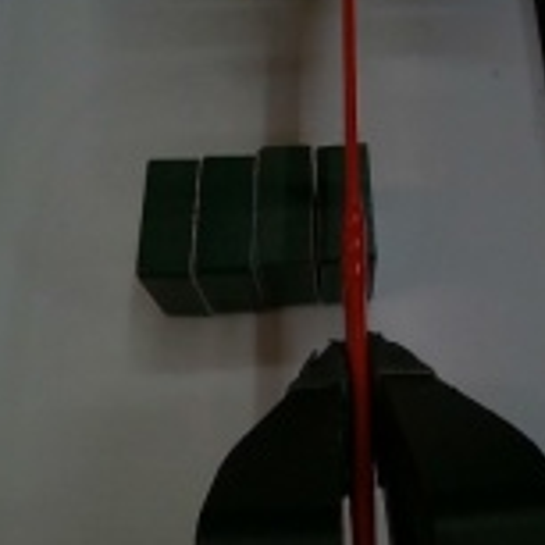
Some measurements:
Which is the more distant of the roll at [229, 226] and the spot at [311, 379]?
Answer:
The roll at [229, 226] is further.
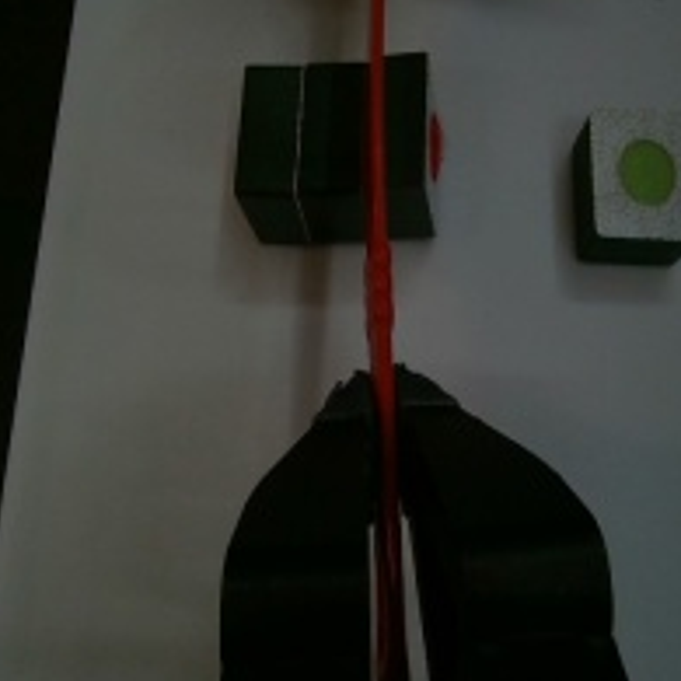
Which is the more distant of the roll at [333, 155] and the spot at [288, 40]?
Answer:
The spot at [288, 40] is further.
